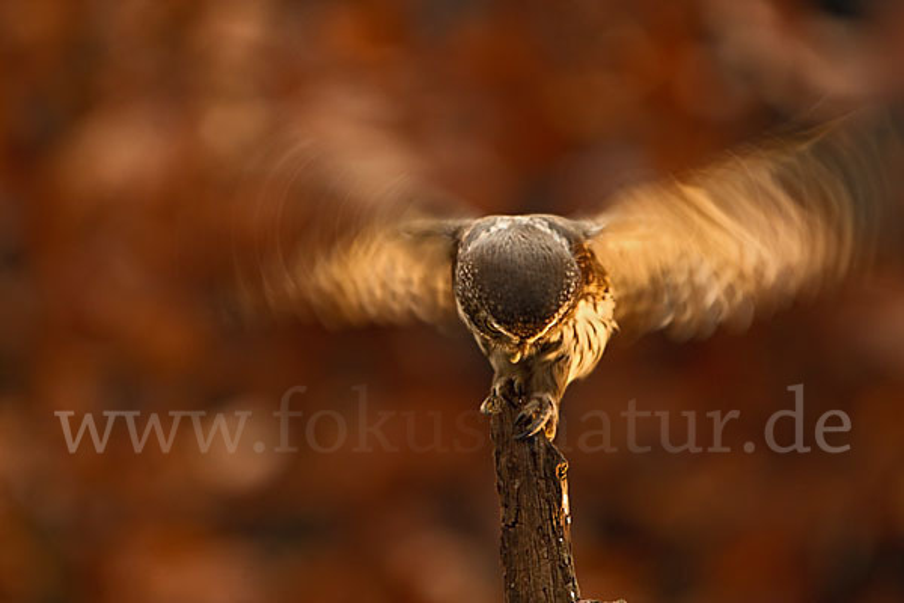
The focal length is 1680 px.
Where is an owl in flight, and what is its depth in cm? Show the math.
Location: (577, 260)
Edge pixels: (261, 282), (885, 219)
Apparent size = sqrt((885 - 261)**2 + (282 - 219)**2) = 627 px
Physical size ~ 31.0 cm
Distance = focal length * physical size / apparent size = 1680 * 31.0 / 627 = 83.1 cm
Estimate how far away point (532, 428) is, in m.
0.801
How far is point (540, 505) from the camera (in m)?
0.790
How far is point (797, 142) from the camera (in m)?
0.805
